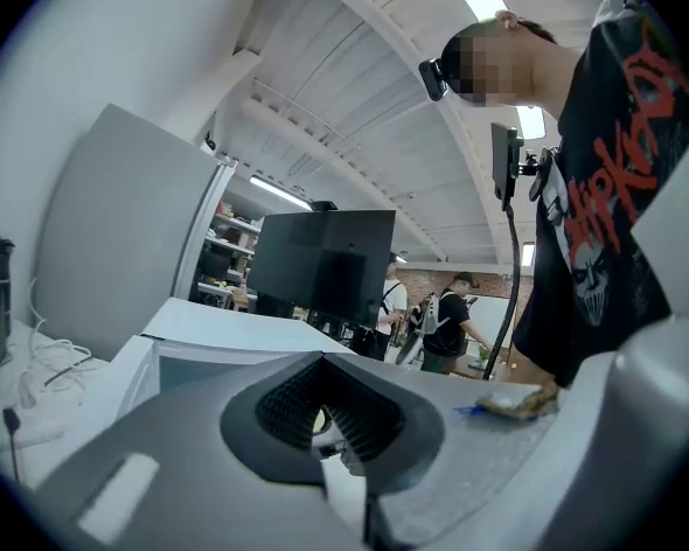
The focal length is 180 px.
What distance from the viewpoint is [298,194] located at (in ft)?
11.214

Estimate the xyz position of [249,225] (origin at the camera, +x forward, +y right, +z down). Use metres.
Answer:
(2.692, -1.619, -0.830)

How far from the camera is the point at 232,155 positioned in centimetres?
238.5

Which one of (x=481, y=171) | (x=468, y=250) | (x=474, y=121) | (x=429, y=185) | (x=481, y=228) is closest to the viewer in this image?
(x=474, y=121)

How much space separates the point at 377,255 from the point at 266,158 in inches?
106.40

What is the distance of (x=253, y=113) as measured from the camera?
4.413 feet

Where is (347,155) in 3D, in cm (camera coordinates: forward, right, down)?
(207.3, 4.5, -161.5)

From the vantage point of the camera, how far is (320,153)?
191.6 centimetres

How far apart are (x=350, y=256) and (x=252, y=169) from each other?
3072 mm

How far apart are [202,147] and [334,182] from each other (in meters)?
2.477

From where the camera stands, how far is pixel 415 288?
4611 millimetres

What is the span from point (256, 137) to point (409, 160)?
2.151 m

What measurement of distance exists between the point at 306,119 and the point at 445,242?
148.68 inches

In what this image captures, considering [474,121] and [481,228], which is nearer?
[474,121]

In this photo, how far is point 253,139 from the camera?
6.462 feet

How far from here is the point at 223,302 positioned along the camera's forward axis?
2127 mm

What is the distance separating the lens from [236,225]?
2.792m

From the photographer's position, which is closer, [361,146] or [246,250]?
[361,146]

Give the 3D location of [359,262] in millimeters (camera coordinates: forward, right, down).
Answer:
(1054, 88, -81)

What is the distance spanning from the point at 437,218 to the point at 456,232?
25.14 inches

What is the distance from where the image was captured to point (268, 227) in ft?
4.878

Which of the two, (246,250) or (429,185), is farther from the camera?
(246,250)

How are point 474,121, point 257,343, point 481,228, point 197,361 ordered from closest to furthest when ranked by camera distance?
point 197,361 < point 257,343 < point 474,121 < point 481,228
